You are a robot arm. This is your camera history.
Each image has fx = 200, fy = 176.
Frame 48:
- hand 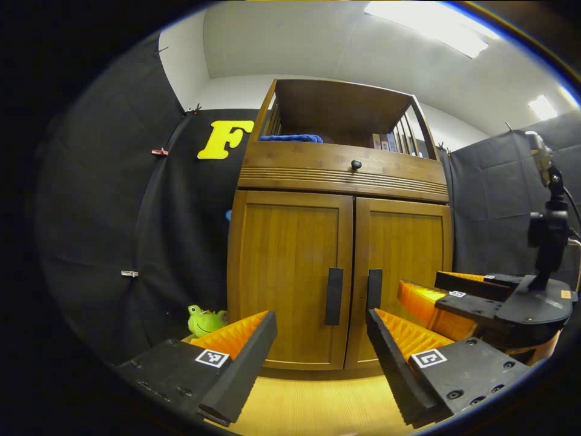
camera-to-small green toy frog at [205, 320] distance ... 46.4 cm
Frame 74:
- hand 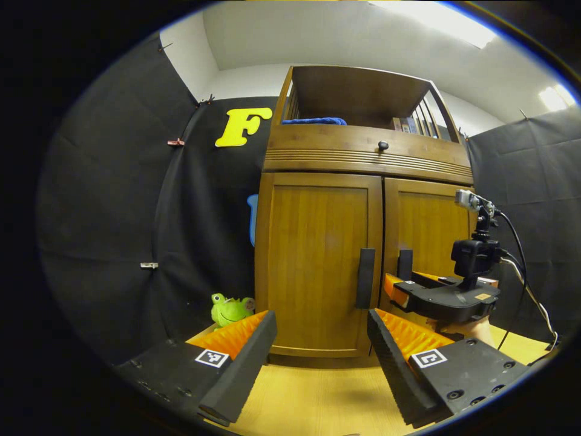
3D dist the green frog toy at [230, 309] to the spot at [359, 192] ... 50.8 cm
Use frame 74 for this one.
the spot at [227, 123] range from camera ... 96.3 cm
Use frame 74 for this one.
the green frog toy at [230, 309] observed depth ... 49.4 cm
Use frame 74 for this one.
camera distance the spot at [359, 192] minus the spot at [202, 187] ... -49.3 cm
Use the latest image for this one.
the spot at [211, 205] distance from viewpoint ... 89.5 cm
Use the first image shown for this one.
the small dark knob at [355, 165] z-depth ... 43.3 cm
